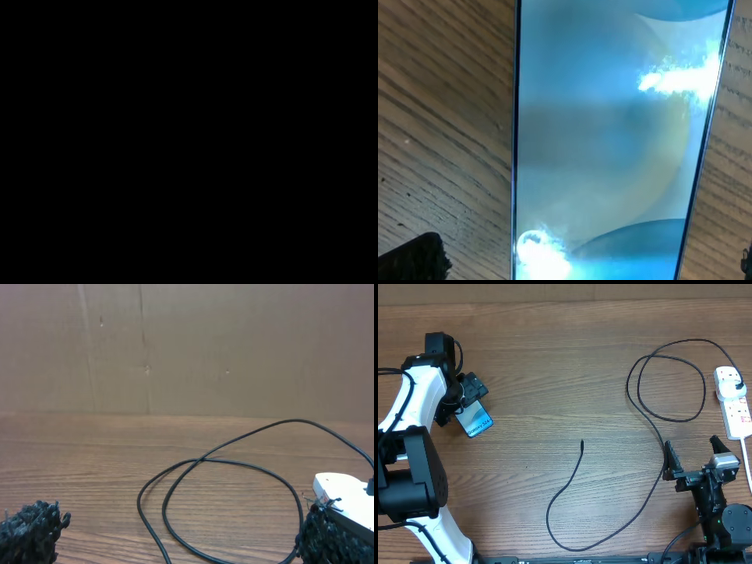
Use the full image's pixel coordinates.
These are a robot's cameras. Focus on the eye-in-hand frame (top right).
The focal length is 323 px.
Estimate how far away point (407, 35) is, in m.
0.117
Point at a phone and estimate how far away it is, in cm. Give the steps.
Location: (616, 129)
Opposite edges: (512, 134), (706, 139)
Size in pixels = sqrt((706 - 512)^2 + (139 - 134)^2) = 194 px
Real size ≈ 7.5 cm
Distance from the camera = focal length * real size / size in pixels = 323 * 7.5 / 194 = 12.5 cm
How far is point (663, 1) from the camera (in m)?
0.109
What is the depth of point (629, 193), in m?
0.131
